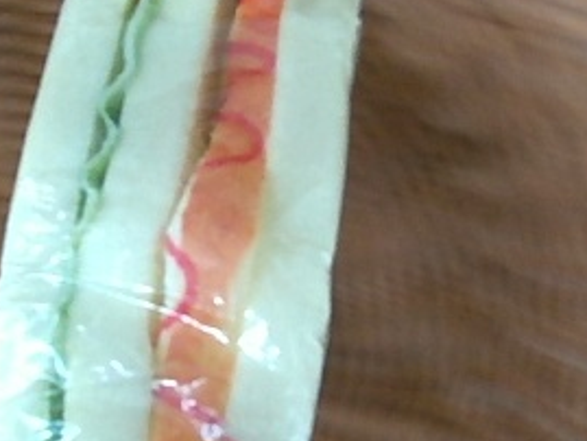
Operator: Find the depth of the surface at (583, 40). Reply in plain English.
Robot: Seen from the camera, the surface at (583, 40) lies at a depth of 16.8 cm.
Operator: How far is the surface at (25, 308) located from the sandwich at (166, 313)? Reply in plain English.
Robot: A string stretched from the surface at (25, 308) to the sandwich at (166, 313) would measure 1.9 cm.
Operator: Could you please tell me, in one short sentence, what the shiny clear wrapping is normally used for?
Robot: Clear wrapping like this is normally used to keep food fresh and clean.
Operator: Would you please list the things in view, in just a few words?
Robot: A wrapped sandwich, a brown wood-like surface.
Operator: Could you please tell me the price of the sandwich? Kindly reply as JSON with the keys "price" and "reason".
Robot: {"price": null, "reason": "The price can't be told from this photo."}
